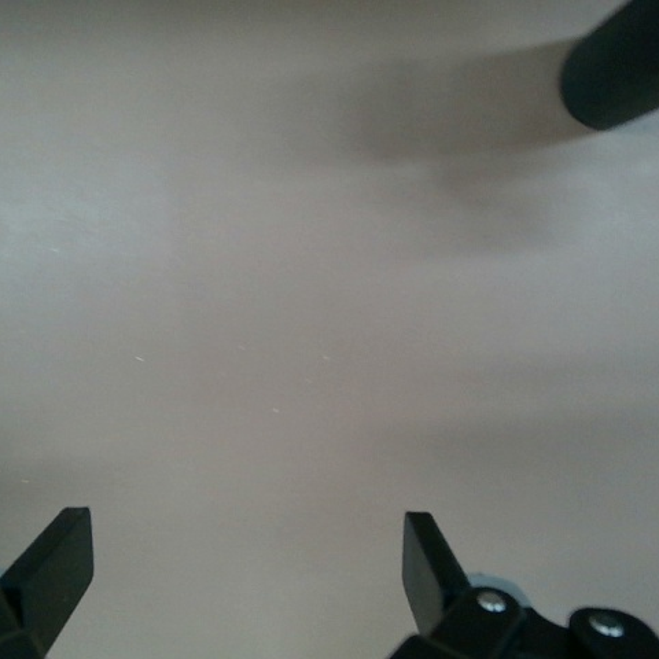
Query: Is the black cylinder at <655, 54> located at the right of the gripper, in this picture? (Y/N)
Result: Y
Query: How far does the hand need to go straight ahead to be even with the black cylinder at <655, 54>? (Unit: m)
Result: About 0.252 m, forward only.
